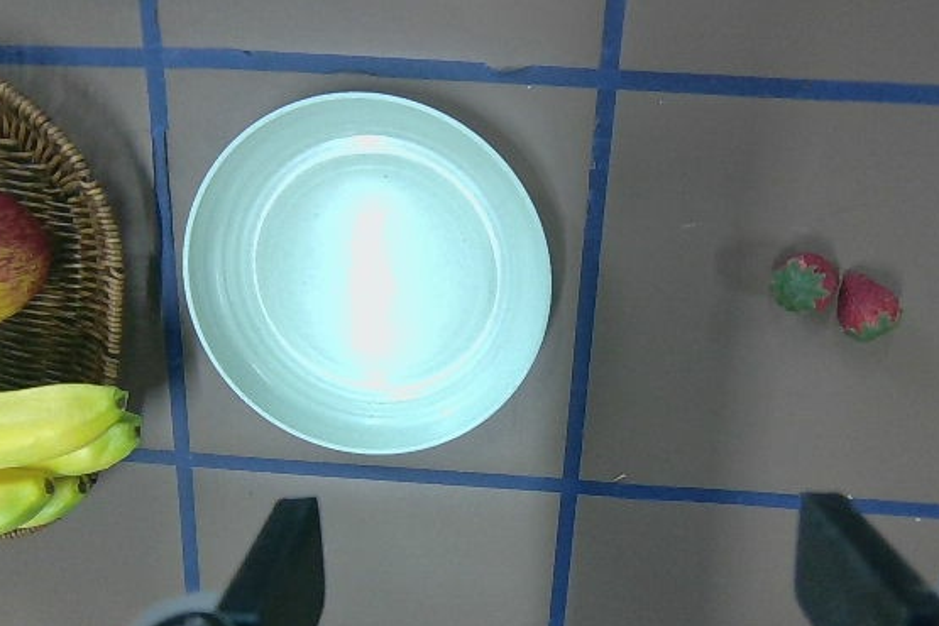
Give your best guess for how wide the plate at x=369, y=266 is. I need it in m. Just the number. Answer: 0.194
